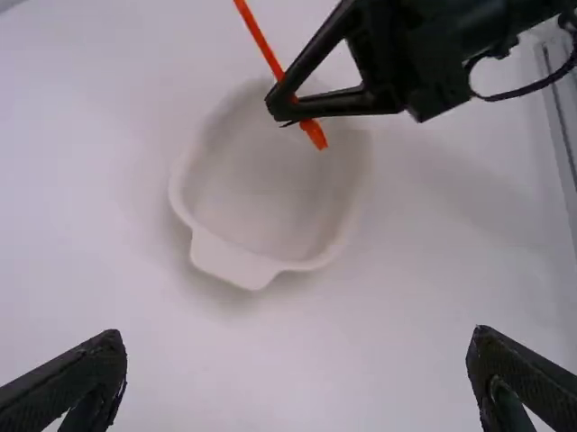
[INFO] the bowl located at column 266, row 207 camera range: 31 centimetres
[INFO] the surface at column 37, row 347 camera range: 21 centimetres
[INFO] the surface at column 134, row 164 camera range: 30 centimetres
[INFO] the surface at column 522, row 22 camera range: 18 centimetres
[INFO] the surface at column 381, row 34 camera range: 18 centimetres
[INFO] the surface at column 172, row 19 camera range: 42 centimetres
